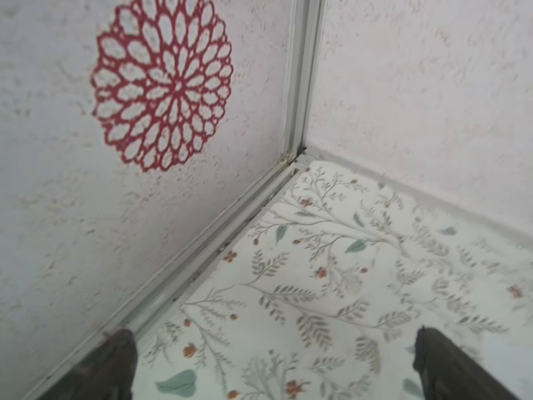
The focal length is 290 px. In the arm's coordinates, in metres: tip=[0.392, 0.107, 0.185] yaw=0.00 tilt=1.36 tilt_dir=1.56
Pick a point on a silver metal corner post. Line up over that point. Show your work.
Silver metal corner post: at (306, 51)
Going straight down, the gripper lands: below the picture
Error right in the picture: about 0.050 m
Error up in the picture: about 0.429 m
Picture right, in the arm's axes = (cos(yaw), sin(yaw)) = (cos(0.00), sin(0.00)) = (1.000, 0.000)
Picture up, in the arm's axes = (-sin(yaw), cos(yaw)) = (0.000, 1.000)
Move = error right * picture right + error up * picture up = 0.050 * (1.000, 0.000) + 0.429 * (0.000, 1.000) = (0.050, 0.429) m
Goal = tip + move = (0.392, 0.107) + (0.050, 0.429) = (0.442, 0.536) m
Distance to move = sqrt(0.050^2 + 0.429^2) = 0.432 m
Lined up before moving (within 0.02 m)? 0.432 >= 0.02, so no
